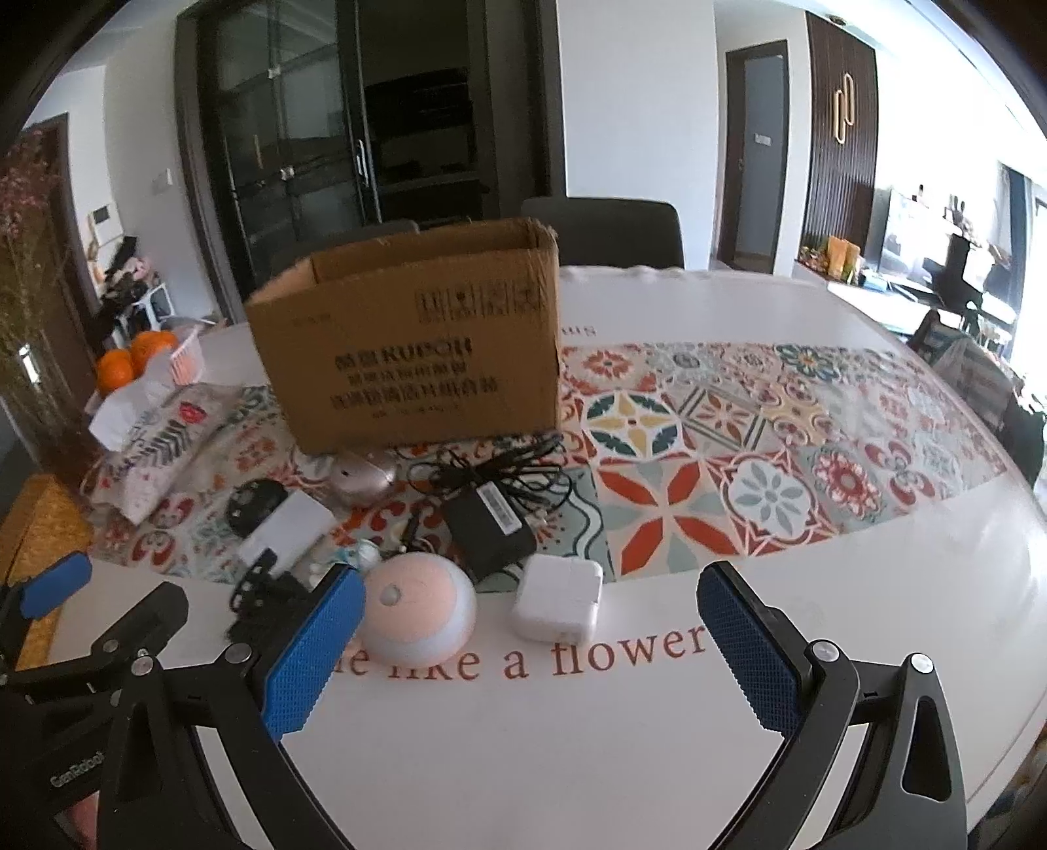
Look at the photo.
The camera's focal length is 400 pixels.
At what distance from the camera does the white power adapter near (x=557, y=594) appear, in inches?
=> Maybe 7.9 in.
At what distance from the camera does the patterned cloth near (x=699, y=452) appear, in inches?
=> Maybe 12.3 in.
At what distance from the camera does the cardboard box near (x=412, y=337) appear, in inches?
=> Maybe 10.3 in.
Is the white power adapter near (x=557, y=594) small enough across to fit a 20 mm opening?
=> no
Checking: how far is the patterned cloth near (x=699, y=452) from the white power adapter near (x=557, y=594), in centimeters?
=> I'd say 18.3 cm.
